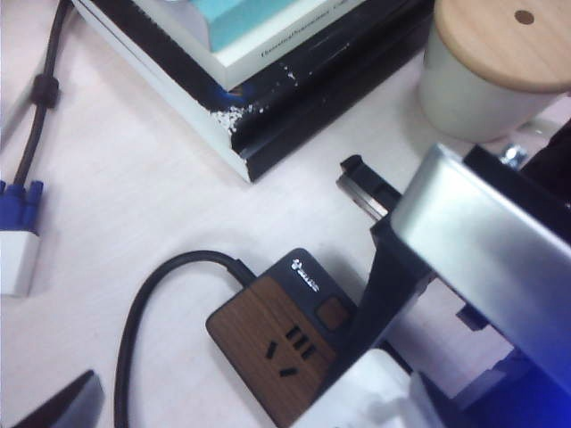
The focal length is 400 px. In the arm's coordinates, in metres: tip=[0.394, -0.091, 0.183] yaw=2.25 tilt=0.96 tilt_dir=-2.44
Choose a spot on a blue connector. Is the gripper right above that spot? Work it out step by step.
Blue connector: pixel (19, 204)
Spot straight below the gripper: (279, 396)
Offset right in the picture ~ -0.169 m
Offset up in the picture ~ 0.109 m
Picture right, in the arm's axes = (cos(yaw), sin(yaw)) = (cos(2.25), sin(2.25)) = (-0.628, 0.778)
Picture up, in the arm's axes = (-sin(yaw), cos(yaw)) = (-0.778, -0.628)
Move = offset right * picture right + offset up * picture up = -0.169 * (-0.628, 0.778) + 0.109 * (-0.778, -0.628) = (0.021, -0.200) m
Goal = tip + move = (0.394, -0.091) + (0.021, -0.200) = (0.415, -0.291) m
Length of the move = sqrt(0.021**2 + (-0.200)**2) = 0.201 m
Lined up (within 0.02 m)? 0.201 >= 0.02, so no
